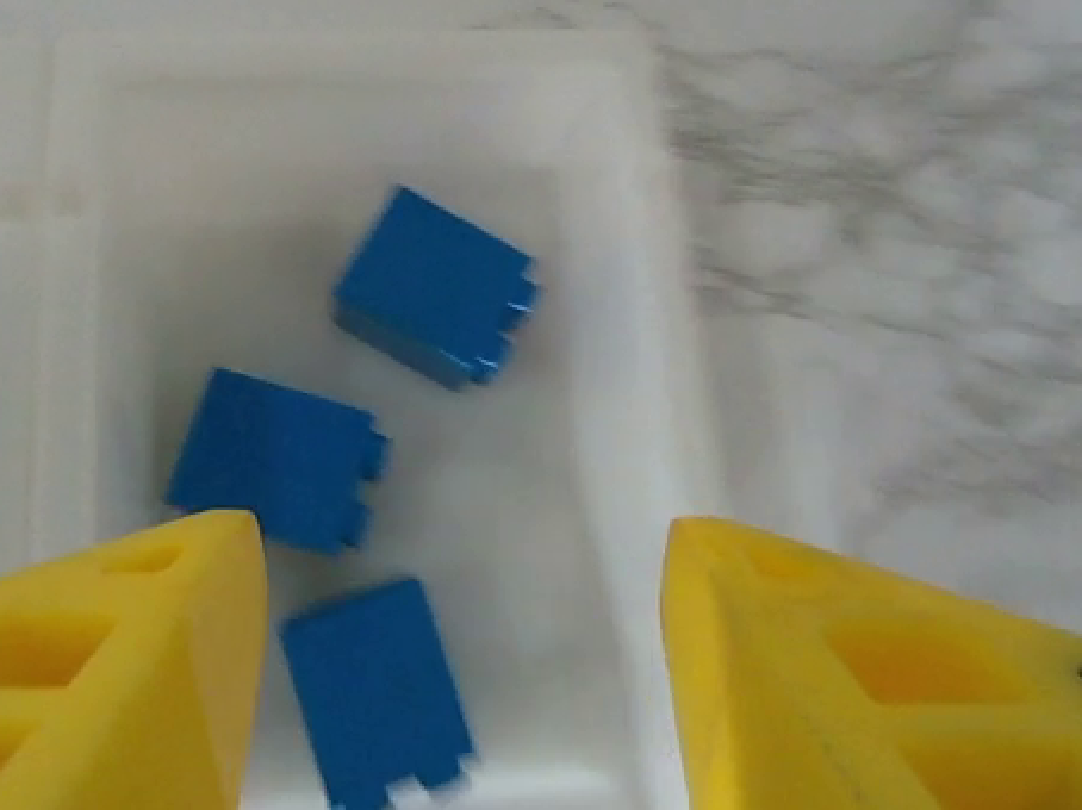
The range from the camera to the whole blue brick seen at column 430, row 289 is 21.9 centimeters.
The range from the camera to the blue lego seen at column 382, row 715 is 19.1 centimeters.
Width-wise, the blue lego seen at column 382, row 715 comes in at 3.1 centimeters.
